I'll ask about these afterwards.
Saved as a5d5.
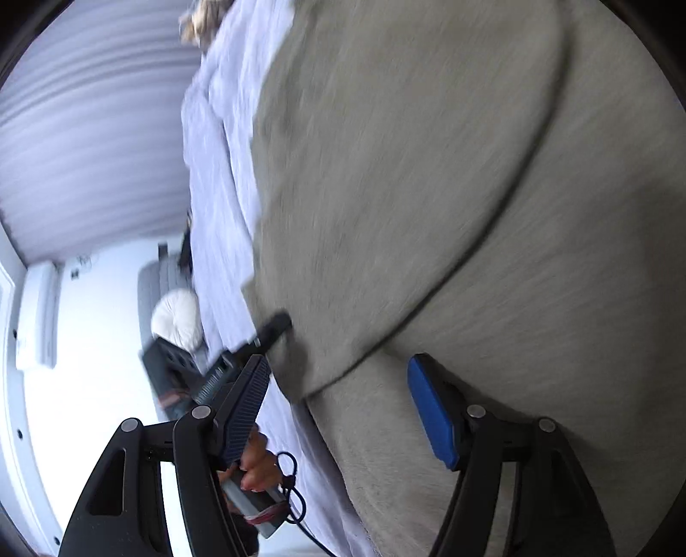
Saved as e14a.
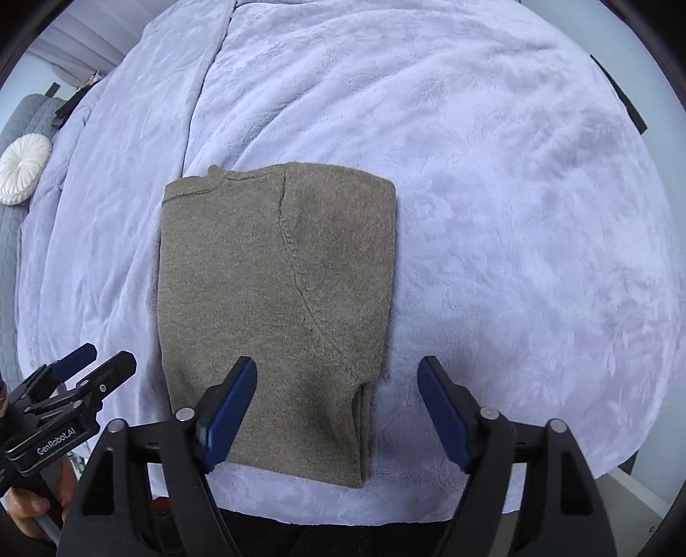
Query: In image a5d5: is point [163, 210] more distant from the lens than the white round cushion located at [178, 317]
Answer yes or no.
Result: Yes.
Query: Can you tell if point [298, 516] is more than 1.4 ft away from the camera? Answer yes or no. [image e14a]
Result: No.
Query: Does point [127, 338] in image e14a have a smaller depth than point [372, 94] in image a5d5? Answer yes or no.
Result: No.
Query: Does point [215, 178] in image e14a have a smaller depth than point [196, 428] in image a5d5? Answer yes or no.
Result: No.
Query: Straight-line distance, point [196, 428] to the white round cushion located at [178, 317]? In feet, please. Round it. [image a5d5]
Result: ~5 ft.
